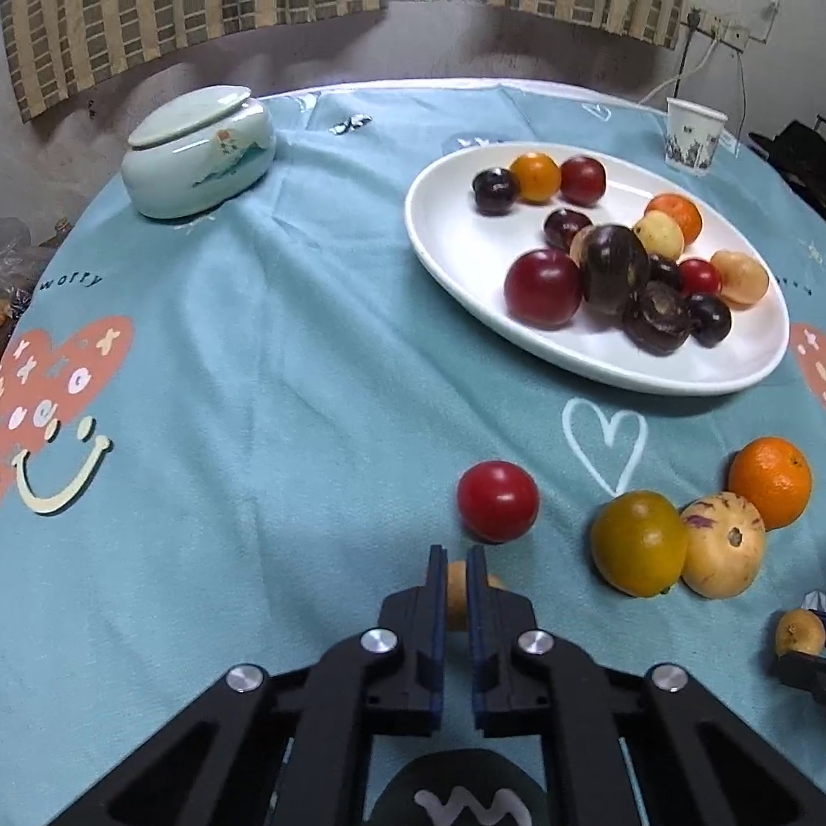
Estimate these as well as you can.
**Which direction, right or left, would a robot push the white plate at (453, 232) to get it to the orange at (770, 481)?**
Right.

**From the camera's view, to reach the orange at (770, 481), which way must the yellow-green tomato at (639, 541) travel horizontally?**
Right.

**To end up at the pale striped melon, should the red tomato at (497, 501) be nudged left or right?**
Right.

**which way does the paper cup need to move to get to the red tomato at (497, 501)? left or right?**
Left.

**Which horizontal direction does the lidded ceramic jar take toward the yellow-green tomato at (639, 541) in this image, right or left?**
Right.

